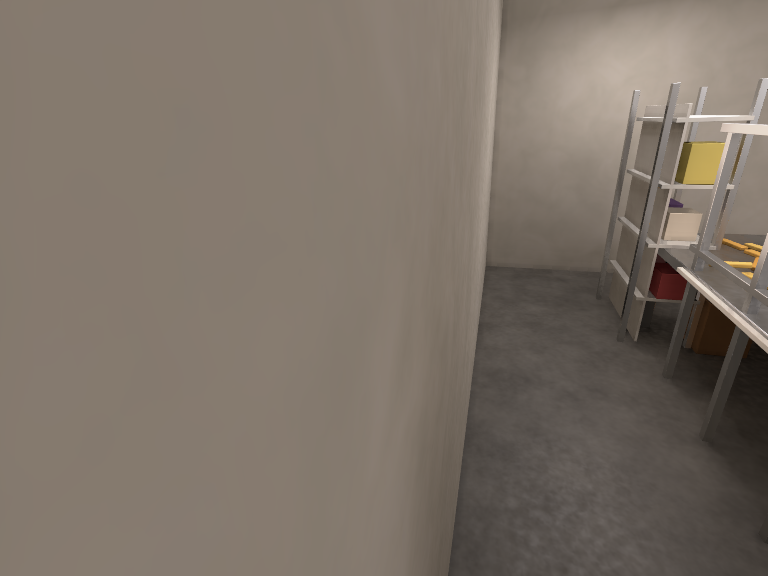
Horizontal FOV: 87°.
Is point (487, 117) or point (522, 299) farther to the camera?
point (522, 299)

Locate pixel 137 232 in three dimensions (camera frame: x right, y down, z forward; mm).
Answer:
(-67, -15, 110)

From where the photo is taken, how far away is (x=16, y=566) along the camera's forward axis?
0.284ft

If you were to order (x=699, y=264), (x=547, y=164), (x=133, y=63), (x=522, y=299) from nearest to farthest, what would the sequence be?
(x=133, y=63)
(x=699, y=264)
(x=522, y=299)
(x=547, y=164)

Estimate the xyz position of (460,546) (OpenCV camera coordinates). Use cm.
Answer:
(35.6, 120.2, 188.1)

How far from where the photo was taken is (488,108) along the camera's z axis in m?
2.470

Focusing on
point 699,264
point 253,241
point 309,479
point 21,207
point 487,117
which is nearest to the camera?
point 21,207

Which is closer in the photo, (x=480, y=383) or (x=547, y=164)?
(x=480, y=383)

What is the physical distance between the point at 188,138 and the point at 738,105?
5.626m

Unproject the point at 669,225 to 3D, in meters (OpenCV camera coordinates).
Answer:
(2.224, -0.487, 3.151)

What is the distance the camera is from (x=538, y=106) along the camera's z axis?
4512 mm

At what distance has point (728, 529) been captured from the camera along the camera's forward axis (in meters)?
1.911

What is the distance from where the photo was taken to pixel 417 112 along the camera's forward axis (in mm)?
454

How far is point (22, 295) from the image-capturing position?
8.4 cm

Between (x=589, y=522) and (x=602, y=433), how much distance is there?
688 millimetres

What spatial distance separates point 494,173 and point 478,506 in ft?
12.712

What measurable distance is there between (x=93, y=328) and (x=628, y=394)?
3.357 m

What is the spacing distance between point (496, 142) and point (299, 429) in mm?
5074

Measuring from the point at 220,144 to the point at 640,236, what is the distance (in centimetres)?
364.0

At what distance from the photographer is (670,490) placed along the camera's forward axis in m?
2.117

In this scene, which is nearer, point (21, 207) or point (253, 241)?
point (21, 207)

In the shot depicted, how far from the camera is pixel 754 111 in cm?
266.8

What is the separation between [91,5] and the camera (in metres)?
0.094
